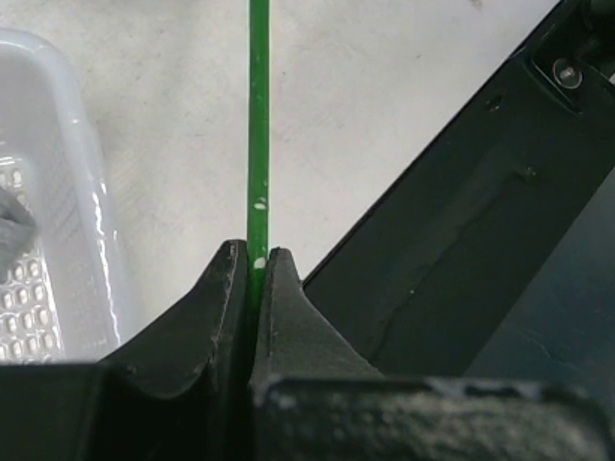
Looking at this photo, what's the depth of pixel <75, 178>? about 29.7 centimeters
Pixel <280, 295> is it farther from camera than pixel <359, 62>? no
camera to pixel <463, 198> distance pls about 48.2 centimeters
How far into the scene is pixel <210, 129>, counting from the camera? about 43.0 centimeters
